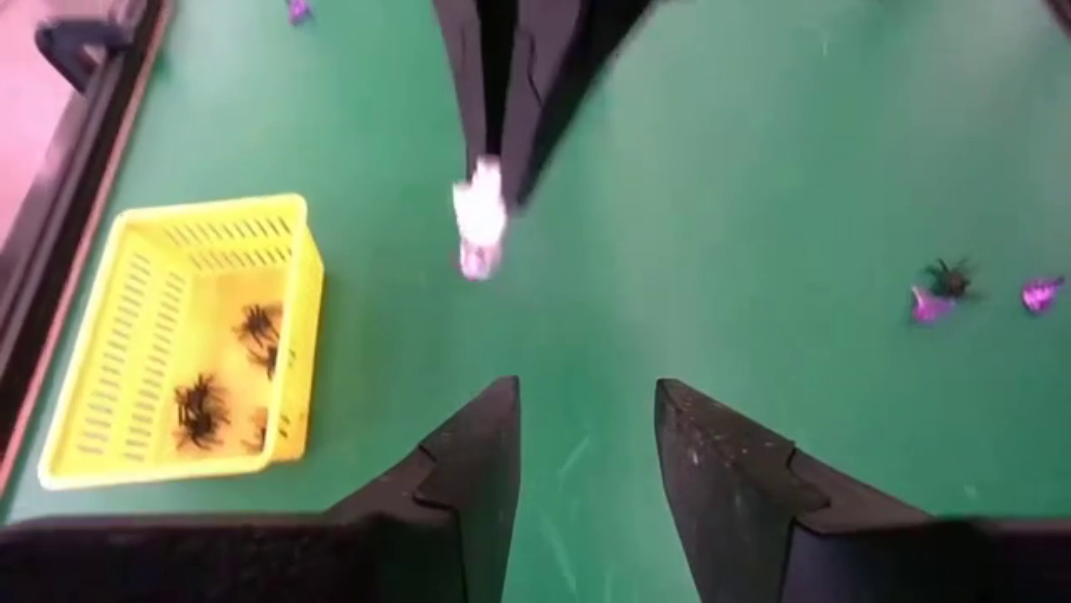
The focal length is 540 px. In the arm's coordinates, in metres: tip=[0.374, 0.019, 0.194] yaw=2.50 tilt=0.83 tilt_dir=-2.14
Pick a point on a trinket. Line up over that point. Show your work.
Trinket: pixel (481, 211)
Spot straight below the gripper: (590, 515)
Error right in the image ~ -0.031 m
Error up in the image ~ 0.068 m
Image right, in the arm's axes = (cos(yaw), sin(yaw)) = (cos(2.50), sin(2.50)) = (-0.801, 0.598)
Image up, in the arm's axes = (-sin(yaw), cos(yaw)) = (-0.598, -0.801)
Move = error right * image right + error up * image up = -0.031 * (-0.801, 0.598) + 0.068 * (-0.598, -0.801) = (-0.016, -0.073) m
New position = tip + move = (0.374, 0.019) + (-0.016, -0.073) = (0.358, -0.054) m
Distance to move = sqrt((-0.016)**2 + (-0.073)**2) = 0.075 m
Already lined up (within 0.02 m)? 0.075 >= 0.02, so no
